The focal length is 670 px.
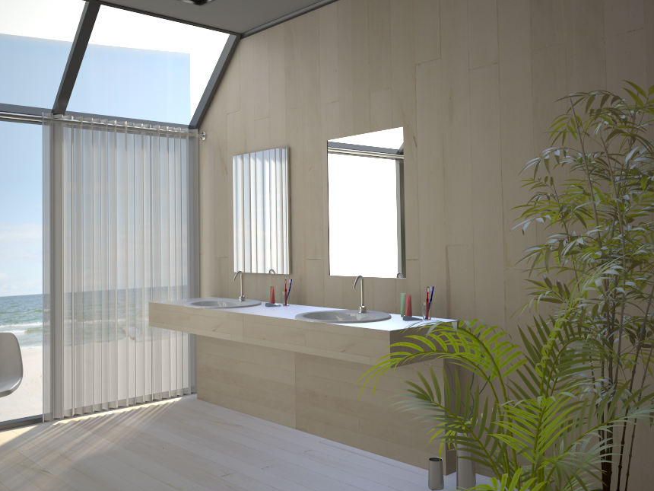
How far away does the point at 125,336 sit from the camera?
4947mm

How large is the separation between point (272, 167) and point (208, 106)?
1008 mm

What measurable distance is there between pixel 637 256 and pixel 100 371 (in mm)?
3754

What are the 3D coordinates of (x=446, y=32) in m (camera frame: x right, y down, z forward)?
(0.64, -1.15, 3.57)

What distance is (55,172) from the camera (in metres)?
4.66

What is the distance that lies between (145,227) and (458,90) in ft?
8.78

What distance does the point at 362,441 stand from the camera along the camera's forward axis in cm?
392

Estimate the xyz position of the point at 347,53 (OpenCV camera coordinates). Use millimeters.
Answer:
(126, -1194, 4142)

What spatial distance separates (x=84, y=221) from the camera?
4.79 metres

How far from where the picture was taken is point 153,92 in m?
15.0

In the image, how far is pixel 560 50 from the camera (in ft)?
10.1

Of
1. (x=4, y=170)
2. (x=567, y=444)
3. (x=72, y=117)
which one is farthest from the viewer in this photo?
(x=4, y=170)

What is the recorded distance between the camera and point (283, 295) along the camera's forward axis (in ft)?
14.7

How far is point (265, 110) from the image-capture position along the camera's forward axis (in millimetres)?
4780

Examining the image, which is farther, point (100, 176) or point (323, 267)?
point (100, 176)

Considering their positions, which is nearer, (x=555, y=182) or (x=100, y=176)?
(x=555, y=182)

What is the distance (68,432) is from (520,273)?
9.96 ft

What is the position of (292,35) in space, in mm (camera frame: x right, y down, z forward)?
(-236, -1433, 4539)

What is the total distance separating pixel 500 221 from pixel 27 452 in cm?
300

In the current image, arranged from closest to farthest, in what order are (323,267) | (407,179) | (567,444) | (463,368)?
(567,444) → (463,368) → (407,179) → (323,267)

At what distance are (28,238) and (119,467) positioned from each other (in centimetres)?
1151

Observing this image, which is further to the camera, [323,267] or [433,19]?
[323,267]
